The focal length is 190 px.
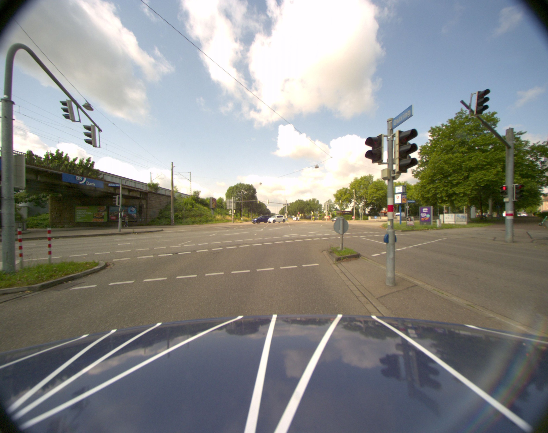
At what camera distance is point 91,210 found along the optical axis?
29.9m

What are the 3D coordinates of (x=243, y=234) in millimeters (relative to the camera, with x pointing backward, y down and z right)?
(-16567, 1349, -2680)

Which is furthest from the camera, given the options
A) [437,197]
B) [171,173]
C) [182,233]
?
[171,173]

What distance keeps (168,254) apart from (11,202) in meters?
48.6

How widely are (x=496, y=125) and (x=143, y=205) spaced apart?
41.2 m

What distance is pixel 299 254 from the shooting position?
8781mm

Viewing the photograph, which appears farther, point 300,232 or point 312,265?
point 300,232

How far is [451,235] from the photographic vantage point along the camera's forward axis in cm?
1555

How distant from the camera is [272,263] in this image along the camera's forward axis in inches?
280

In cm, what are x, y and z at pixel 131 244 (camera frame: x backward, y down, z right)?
(-1183, 157, -885)

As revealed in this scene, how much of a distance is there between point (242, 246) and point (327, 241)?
5.85m

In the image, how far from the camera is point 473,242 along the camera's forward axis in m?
12.2

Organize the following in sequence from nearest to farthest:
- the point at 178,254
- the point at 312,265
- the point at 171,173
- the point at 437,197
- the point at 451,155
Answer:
the point at 312,265
the point at 178,254
the point at 451,155
the point at 437,197
the point at 171,173

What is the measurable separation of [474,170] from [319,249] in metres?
30.5

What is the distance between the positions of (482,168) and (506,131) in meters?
40.0

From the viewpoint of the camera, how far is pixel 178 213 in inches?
1543

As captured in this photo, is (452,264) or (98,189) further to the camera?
(98,189)

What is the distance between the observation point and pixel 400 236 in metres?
16.3

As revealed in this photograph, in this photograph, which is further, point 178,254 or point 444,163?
point 444,163

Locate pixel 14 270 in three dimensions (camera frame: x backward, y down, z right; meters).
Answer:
(-4.83, 1.29, -6.55)

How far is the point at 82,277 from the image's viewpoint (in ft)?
17.5

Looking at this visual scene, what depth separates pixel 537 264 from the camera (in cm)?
684

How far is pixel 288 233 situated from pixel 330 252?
9.38 m
